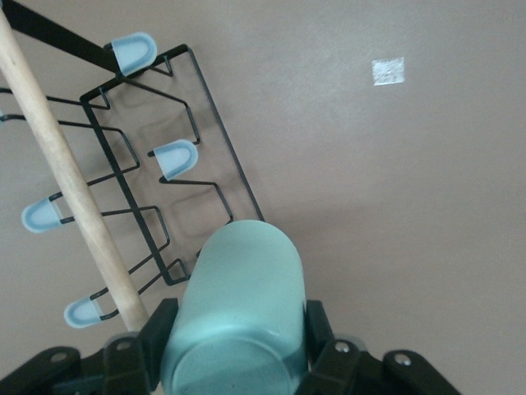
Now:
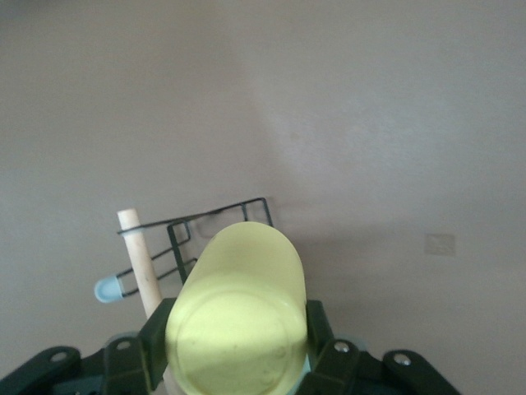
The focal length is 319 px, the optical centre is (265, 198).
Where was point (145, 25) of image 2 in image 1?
out of view
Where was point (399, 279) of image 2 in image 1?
[350, 118]
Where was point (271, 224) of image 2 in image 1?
[203, 77]
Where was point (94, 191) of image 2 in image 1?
out of view
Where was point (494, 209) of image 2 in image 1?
[441, 22]
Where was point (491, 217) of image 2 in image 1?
[439, 32]
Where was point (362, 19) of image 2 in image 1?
out of view
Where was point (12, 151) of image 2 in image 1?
out of view
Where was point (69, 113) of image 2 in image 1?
out of view
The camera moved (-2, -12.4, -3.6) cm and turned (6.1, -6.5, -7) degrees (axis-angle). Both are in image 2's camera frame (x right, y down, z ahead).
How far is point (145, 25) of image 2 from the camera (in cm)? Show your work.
Same point in image 1: out of view, so can't triangulate
Depth by eye: about 41.0 cm
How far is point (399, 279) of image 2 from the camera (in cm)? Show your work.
Same point in image 1: (350, 118)
Lens distortion: small
Without the rotation = (350, 118) rotated by (-6.1, 6.5, 7) degrees = (395, 164)
Disparity in y = 164 - 279 = -115 px
Pixels from centre = 164 - 198 = -34 px
Depth = (focal length * move down - pixels from centre * move ahead) / disparity = (319 * (-12.4) - (-34) * (-3.6)) / (-115) = (-3955.6 - 122.4) / (-115) = -4078 / (-115) = 35.5 cm
